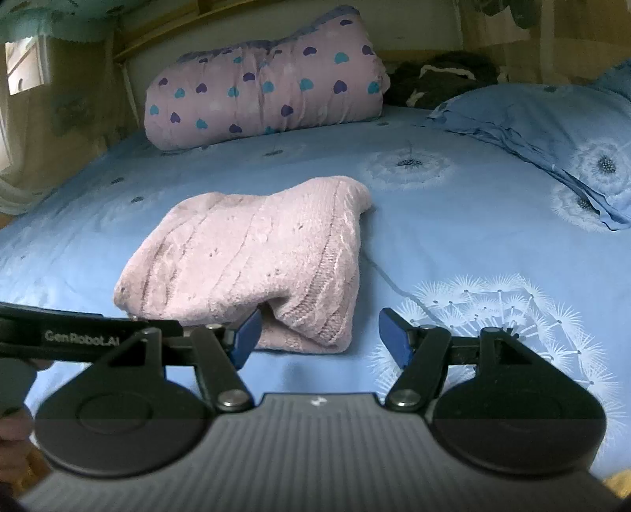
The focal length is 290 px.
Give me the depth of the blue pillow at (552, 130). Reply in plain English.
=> 38.4 centimeters from the camera.
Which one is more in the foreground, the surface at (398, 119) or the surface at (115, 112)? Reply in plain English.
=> It looks like the surface at (398, 119) is nearer.
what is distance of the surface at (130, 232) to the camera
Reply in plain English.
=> 44.2 centimeters.
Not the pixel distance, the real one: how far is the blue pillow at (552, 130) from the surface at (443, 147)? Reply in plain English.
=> Approximately 24.1 centimeters.
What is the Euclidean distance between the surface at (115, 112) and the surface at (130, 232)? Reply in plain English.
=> About 139.3 centimeters.
